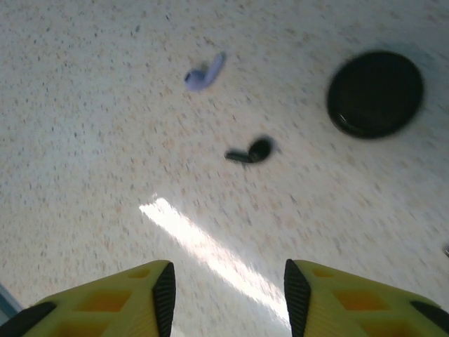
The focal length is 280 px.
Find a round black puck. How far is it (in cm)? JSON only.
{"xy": [375, 94], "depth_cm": 14.6}
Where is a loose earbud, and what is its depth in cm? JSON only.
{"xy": [203, 73], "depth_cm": 19.5}
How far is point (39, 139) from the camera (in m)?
0.255
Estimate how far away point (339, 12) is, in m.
0.166
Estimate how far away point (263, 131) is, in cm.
18.7
